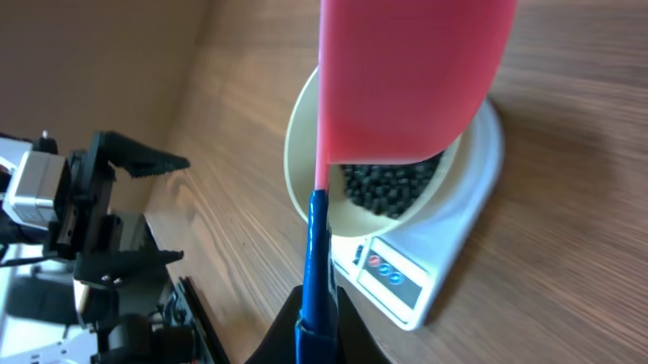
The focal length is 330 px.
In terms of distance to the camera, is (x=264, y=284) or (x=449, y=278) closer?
(x=449, y=278)

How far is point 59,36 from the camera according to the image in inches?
28.25

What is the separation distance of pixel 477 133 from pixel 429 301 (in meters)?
0.144

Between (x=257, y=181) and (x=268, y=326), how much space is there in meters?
0.219

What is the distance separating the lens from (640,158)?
0.683ft

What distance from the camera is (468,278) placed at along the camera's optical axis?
0.273 m

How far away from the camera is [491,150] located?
0.835 ft

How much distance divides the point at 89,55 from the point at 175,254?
71.1 centimetres

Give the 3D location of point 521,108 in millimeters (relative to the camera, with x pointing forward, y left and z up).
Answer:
(263, -163, 59)

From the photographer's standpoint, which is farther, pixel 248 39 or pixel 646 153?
pixel 248 39

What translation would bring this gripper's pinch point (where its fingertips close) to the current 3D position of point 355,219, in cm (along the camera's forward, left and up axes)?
(19.4, -3.1, 0.1)

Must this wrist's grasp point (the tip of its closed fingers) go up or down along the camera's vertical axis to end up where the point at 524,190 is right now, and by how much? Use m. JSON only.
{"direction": "up", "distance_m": 0.028}

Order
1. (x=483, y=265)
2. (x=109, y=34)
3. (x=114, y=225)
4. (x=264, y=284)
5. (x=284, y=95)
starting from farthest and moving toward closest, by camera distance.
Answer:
(x=109, y=34)
(x=284, y=95)
(x=264, y=284)
(x=114, y=225)
(x=483, y=265)

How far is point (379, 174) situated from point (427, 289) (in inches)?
4.15

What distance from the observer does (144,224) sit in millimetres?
1004

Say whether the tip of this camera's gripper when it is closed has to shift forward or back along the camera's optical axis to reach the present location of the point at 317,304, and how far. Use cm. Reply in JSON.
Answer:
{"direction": "back", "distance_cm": 2.9}

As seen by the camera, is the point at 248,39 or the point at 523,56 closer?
the point at 523,56

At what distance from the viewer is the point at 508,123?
269mm

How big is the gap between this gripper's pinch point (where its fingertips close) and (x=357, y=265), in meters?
0.250

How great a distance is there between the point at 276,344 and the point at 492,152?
24.6 centimetres

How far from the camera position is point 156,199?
908 mm

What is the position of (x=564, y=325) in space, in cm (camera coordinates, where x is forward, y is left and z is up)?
(22.3, -16.7, -9.9)

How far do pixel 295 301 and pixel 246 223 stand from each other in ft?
1.571

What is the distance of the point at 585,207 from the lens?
224 mm

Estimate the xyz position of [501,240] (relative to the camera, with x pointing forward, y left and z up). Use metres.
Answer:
(0.259, -0.144, -0.047)

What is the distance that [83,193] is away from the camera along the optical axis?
285 millimetres

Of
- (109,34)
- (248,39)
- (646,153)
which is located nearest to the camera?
(646,153)
